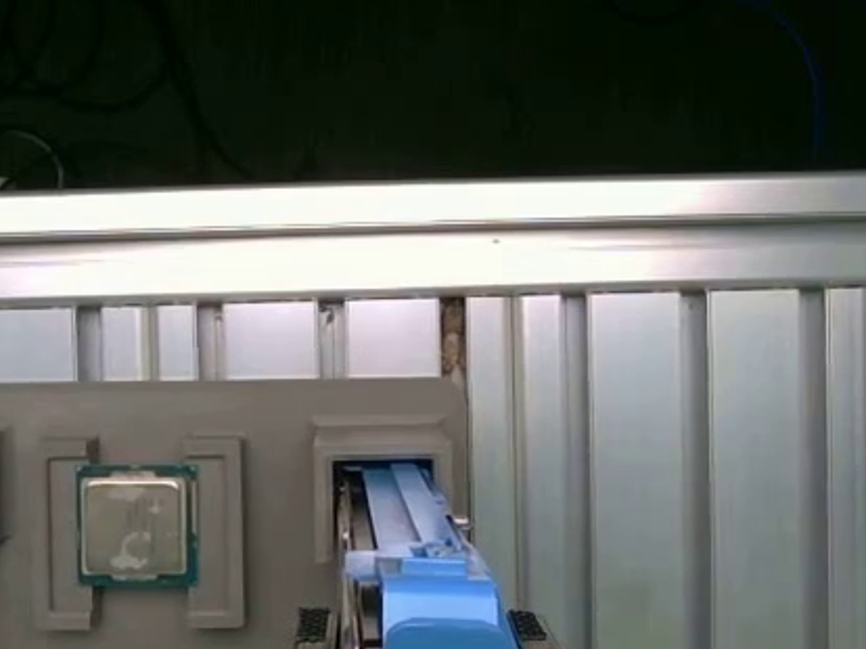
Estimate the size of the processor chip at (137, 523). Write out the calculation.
True size: about 3.7 cm
Endpoints: (137, 465), (137, 585)
Size in the image = 585 - 465 = 120 px
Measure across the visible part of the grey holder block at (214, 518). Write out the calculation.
True size: about 5.9 cm
Endpoints: (213, 436), (217, 626)
Size in the image = sqrt((217 - 213)^2 + (626 - 436)^2) = 190 px
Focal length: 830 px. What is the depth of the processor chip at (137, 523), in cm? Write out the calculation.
Distance from the camera = focal length * true size / size in the image = 830 * 3.7 / 120 = 25.6 cm
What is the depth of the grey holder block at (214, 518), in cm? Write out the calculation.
Distance from the camera = focal length * true size / size in the image = 830 * 5.9 / 190 = 25.8 cm
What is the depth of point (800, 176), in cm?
27.1
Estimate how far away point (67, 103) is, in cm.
109.5
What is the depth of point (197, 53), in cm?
109.0
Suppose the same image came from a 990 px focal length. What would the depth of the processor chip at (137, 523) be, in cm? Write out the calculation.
Distance from the camera = focal length * true size / size in the image = 990 * 3.7 / 120 = 30.5 cm
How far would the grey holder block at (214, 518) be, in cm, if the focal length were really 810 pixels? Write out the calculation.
Distance from the camera = focal length * true size / size in the image = 810 * 5.9 / 190 = 25.2 cm
